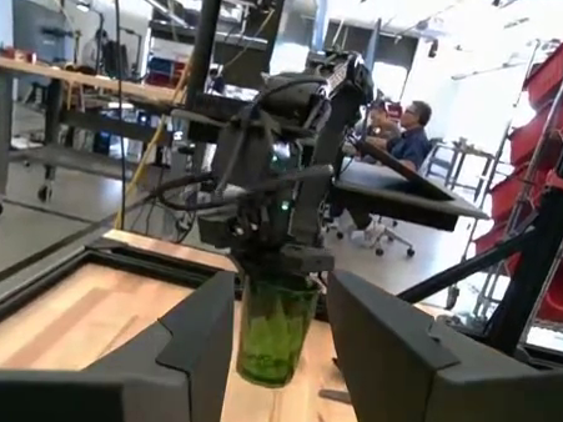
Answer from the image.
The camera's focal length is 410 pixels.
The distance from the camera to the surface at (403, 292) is 700mm.
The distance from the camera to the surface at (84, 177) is 3824mm.
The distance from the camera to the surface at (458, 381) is 55mm.
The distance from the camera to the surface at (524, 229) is 662mm.
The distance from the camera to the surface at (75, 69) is 2440mm.
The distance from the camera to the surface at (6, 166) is 2620mm.
